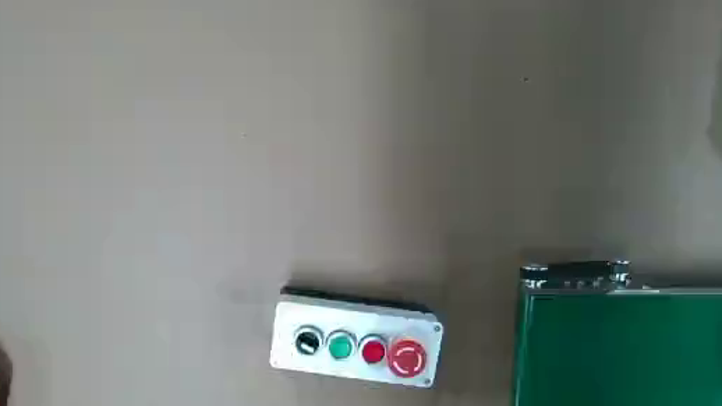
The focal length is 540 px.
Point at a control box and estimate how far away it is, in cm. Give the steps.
Location: (333, 335)
Edge pixels: (273, 326), (439, 349)
Apparent size = √((439 − 273)² + (349 − 326)²) = 168 px
Actual size ≈ 17.0 cm
Depth = focal length × actual size / apparent size = 540 × 17.0 / 168 = 54.6 cm
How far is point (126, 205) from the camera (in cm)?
59.8
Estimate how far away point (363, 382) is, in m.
0.630
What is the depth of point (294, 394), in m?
0.635
